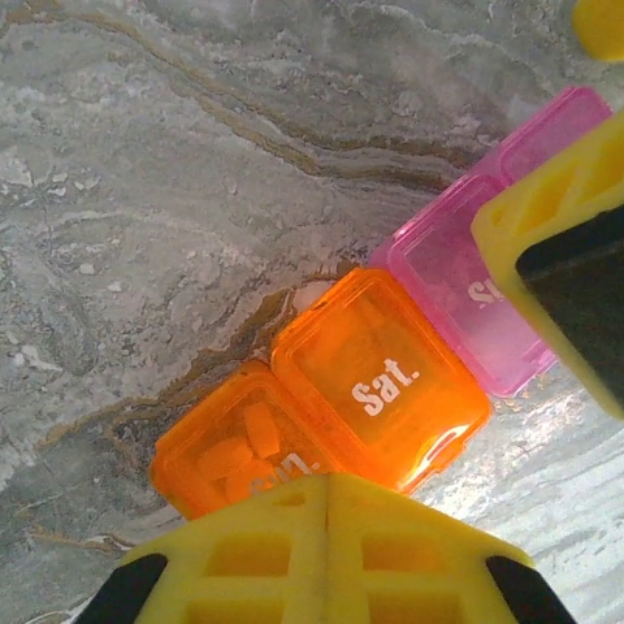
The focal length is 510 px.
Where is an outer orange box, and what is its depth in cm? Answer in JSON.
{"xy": [377, 380], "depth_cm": 9.5}
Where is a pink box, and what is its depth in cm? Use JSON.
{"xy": [432, 254], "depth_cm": 9.6}
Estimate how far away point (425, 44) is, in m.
0.120
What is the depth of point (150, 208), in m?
0.110
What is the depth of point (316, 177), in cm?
11.6
